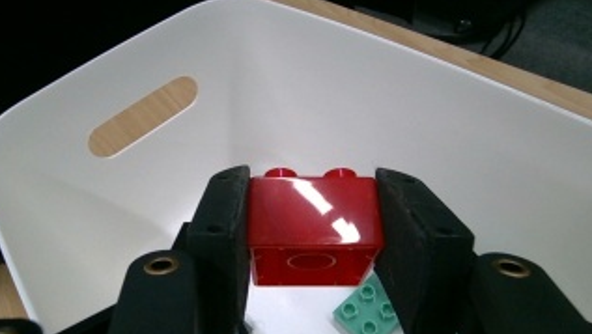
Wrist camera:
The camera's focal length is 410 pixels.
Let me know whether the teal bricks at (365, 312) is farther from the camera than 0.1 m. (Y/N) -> Y
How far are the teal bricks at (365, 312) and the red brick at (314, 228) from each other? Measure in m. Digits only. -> 0.169
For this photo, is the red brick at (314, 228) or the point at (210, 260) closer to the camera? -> point at (210, 260)
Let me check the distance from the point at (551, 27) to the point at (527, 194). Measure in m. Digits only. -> 1.614
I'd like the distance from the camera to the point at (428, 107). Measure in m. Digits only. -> 0.199
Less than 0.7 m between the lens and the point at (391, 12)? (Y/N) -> N
